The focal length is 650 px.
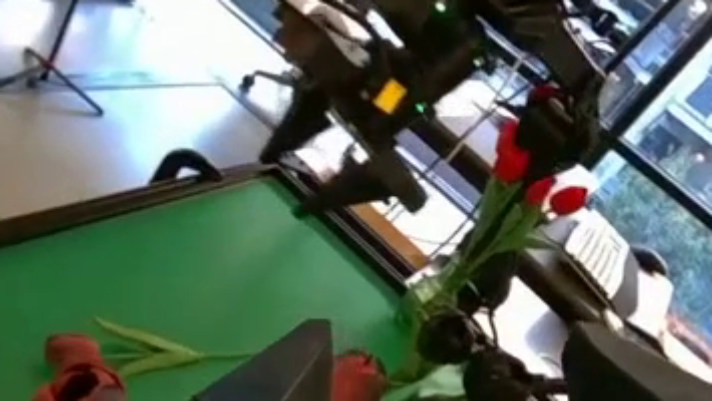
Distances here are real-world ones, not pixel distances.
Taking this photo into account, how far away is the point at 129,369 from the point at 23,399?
0.315 ft

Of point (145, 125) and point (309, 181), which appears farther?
point (145, 125)

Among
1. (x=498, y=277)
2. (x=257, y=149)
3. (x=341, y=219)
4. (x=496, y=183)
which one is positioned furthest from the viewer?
(x=257, y=149)

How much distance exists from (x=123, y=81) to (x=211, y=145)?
0.441 metres

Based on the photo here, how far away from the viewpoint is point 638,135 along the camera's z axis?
3.417 m

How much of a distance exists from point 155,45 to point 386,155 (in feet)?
9.466

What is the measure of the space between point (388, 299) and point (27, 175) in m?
1.481

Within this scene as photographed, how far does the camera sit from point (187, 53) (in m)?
3.243

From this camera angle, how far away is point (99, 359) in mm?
576

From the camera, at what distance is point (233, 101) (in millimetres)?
3153

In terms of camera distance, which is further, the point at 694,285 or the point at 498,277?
the point at 694,285

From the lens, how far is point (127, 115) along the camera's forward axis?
2549 millimetres

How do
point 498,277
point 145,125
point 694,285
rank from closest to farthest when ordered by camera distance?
point 498,277
point 145,125
point 694,285

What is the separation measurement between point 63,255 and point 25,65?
205.5 centimetres

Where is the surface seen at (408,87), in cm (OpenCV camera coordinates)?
(4.2, -8.9, 51.9)

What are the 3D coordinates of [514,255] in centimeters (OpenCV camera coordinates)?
(21.7, 7.6, 87.9)

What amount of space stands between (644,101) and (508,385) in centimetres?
330.9

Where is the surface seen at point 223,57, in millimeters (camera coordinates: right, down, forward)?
(-688, -746, 3453)

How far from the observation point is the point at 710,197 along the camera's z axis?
3341 mm

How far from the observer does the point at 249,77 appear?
3386 mm

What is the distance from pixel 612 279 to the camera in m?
1.339

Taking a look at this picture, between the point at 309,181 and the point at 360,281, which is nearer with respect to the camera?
the point at 360,281

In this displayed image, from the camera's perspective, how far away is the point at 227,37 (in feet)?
11.948
